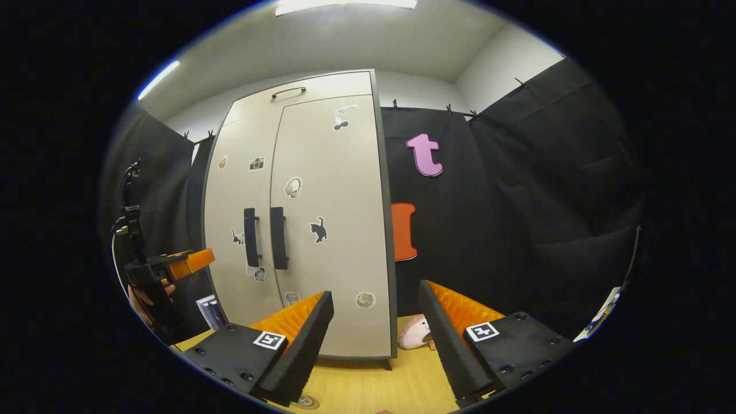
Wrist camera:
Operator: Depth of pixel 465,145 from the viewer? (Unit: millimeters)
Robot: Approximately 935 millimeters.
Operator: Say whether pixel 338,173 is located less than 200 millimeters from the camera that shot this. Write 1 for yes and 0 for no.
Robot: 0
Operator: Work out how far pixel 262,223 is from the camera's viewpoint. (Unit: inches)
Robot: Approximately 14.5 inches.
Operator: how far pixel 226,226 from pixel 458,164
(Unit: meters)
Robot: Approximately 1.105 meters.
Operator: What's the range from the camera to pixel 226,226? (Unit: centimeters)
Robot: Approximately 37.1 centimeters.
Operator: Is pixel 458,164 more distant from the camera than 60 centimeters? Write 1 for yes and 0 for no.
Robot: 1
